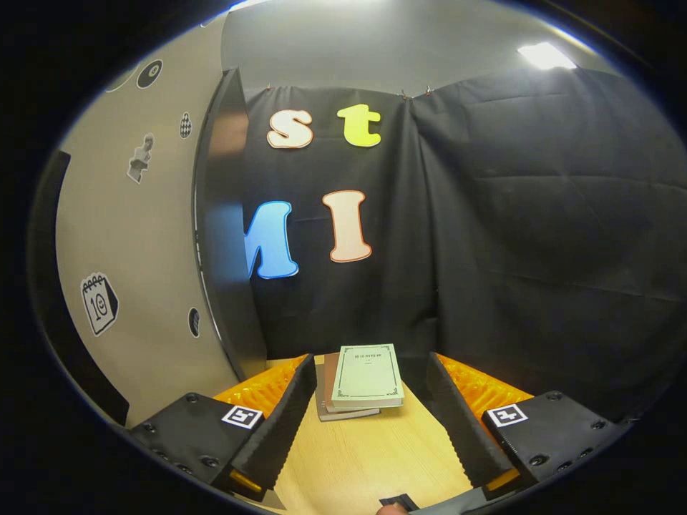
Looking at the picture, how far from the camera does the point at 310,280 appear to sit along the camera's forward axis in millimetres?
775

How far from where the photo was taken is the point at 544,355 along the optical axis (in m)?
0.437

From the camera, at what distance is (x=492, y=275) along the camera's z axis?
0.615 m

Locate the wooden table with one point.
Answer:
(369, 450)

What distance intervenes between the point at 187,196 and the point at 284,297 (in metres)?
0.558

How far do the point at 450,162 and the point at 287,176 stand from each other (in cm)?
59.9

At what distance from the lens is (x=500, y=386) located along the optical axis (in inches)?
2.96

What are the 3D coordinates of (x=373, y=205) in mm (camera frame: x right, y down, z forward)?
(110, -220, 819)

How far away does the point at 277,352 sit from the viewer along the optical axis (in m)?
0.741

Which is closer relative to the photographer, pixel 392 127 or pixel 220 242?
pixel 220 242

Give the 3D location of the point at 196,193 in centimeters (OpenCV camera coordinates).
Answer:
(-22.1, -10.7, 27.4)

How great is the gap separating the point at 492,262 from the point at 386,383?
52.2cm

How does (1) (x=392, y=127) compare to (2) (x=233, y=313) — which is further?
(1) (x=392, y=127)

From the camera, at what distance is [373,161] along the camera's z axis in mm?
818

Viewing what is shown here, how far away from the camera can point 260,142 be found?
0.730 meters

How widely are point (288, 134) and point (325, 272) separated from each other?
0.625m

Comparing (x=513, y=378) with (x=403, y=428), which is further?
(x=513, y=378)

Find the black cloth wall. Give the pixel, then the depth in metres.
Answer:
(554, 236), 0.429 metres

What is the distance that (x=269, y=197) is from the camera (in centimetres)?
74.0
